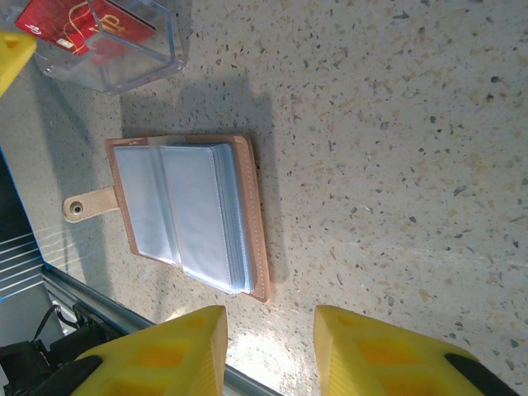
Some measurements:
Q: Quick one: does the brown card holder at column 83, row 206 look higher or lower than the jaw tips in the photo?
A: higher
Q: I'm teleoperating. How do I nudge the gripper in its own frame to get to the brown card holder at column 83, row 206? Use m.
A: 0.152 to the left, 0.049 down, 0.166 forward
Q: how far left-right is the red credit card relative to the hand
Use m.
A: 0.124 to the left
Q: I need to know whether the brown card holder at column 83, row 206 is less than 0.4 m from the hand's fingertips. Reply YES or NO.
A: YES
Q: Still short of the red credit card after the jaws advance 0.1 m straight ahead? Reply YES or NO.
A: YES
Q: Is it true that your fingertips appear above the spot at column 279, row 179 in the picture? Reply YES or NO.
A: NO
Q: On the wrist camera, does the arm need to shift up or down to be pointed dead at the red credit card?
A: up
